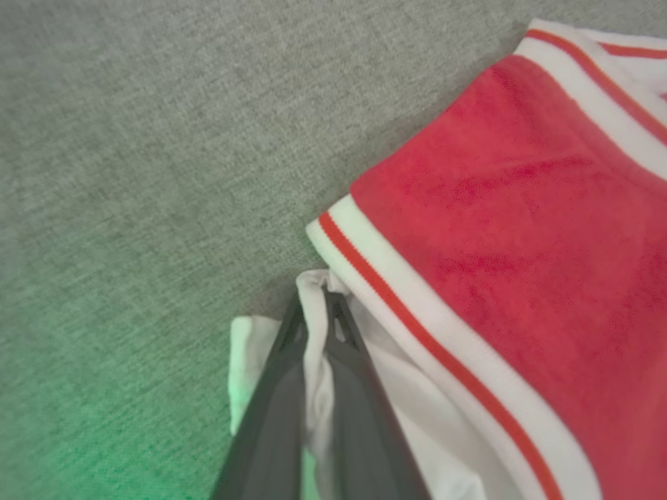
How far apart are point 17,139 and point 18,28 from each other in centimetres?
2.7

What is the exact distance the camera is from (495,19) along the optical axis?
0.336ft

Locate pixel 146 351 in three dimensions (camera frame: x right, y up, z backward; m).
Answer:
(-0.046, -0.025, -0.082)

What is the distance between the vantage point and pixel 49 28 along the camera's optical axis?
74 millimetres

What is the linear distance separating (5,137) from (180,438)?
0.273 feet

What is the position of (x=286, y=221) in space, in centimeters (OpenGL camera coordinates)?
(-1.3, 0.7, -8.9)

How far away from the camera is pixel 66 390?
0.078 metres

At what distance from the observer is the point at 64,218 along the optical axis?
0.076m

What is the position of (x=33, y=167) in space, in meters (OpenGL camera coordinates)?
(-0.069, 0.019, -0.074)

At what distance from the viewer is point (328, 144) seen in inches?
3.56

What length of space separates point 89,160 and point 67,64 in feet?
0.077

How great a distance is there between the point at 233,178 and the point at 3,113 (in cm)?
5.4

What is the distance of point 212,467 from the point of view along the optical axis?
0.287 ft

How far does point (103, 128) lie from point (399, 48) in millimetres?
80

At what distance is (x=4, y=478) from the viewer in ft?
0.246

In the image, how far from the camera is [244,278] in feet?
0.283

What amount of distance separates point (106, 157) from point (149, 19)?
0.118ft

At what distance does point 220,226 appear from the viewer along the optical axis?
3.32 inches
